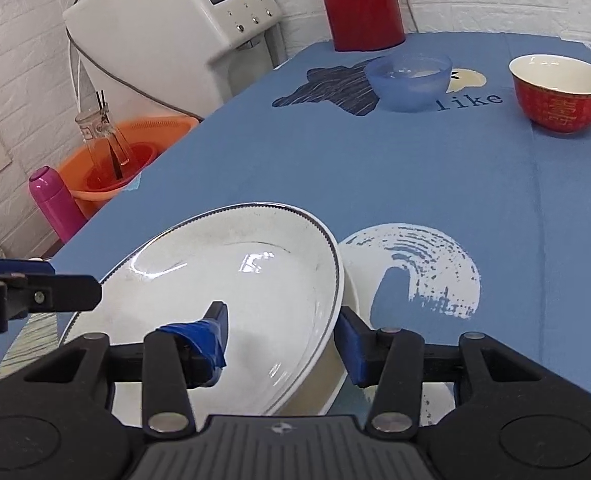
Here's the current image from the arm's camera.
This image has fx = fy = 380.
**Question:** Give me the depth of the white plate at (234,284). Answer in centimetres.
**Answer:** 18.0 cm.

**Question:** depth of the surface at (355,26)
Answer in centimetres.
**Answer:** 58.3 cm.

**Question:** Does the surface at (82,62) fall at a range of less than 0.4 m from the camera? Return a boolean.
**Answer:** False

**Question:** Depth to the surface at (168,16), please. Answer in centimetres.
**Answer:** 58.5 cm.

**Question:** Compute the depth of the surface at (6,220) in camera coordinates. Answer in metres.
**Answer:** 0.734 m.

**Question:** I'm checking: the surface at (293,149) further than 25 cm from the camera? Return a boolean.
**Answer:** True

